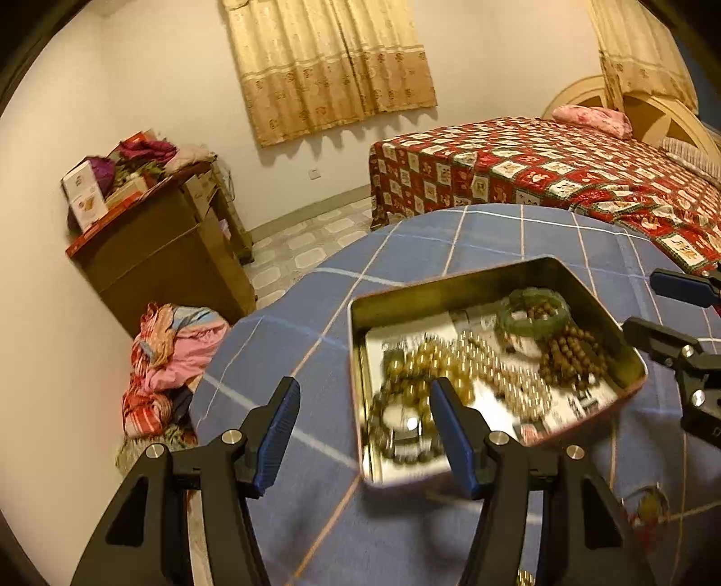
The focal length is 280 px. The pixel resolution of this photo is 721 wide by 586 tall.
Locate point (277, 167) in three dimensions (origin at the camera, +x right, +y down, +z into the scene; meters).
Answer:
(-0.656, -1.099, 1.849)

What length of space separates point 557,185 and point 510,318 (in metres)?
0.484

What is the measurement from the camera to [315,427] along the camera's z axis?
193mm

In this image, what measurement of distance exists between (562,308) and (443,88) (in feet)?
8.625

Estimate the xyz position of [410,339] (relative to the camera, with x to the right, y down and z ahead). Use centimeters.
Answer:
(4.2, 2.6, 24.1)

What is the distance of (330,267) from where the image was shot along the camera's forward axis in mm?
345

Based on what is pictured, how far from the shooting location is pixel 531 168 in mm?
530

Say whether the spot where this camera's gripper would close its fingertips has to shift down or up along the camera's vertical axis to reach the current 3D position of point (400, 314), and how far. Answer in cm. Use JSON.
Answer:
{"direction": "up", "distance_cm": 3.1}

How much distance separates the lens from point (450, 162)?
75.6 centimetres

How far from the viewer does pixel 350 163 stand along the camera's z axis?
2.048 metres

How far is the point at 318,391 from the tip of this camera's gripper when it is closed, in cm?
9.8

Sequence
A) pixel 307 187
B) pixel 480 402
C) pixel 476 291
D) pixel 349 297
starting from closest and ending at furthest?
pixel 480 402, pixel 476 291, pixel 349 297, pixel 307 187

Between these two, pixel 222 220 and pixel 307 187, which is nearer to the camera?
pixel 222 220

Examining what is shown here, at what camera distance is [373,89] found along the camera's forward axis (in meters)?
1.637

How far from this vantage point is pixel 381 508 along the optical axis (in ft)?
0.467

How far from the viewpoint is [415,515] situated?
135mm

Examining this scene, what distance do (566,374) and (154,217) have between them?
1.142 m

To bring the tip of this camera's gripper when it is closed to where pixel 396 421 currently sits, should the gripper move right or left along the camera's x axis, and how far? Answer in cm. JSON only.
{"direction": "right", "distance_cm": 2.3}

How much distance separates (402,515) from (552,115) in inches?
94.53

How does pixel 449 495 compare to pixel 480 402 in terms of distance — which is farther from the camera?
pixel 480 402

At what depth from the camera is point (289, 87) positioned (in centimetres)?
144.5

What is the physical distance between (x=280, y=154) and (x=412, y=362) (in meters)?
2.121

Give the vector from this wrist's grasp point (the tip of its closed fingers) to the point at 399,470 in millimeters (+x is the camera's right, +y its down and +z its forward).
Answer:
(24, 70, 28)

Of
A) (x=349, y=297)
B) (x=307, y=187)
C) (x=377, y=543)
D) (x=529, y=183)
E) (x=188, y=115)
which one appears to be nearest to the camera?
(x=377, y=543)

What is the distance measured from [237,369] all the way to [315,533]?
0.583 ft

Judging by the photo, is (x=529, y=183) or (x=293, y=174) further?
(x=293, y=174)

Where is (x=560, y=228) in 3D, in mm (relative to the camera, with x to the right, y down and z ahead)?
(282, -117, 310)
